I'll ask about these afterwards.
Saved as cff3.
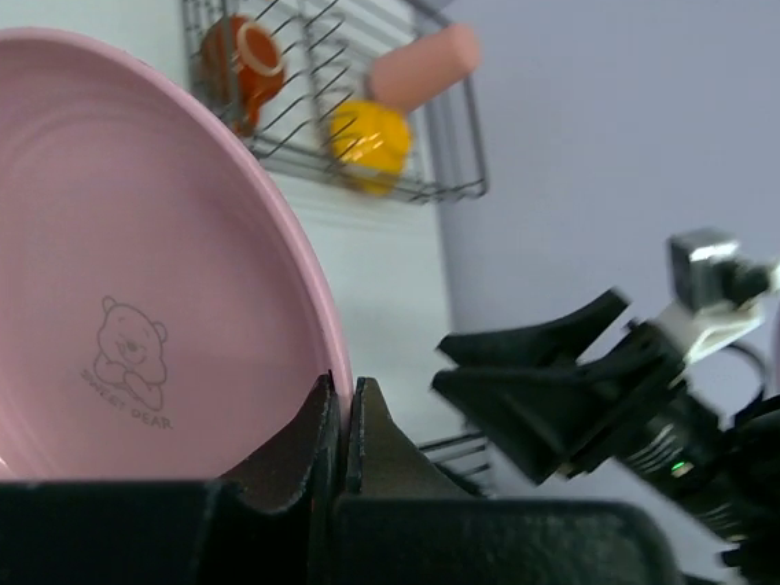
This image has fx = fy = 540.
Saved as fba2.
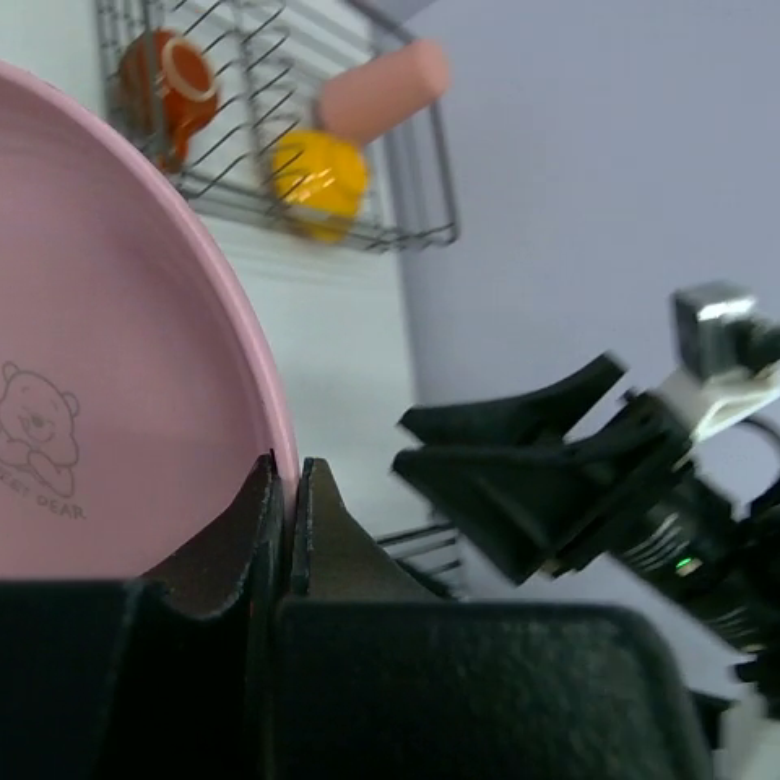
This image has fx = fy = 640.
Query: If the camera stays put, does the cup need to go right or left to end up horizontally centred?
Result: right
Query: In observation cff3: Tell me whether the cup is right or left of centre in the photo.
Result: left
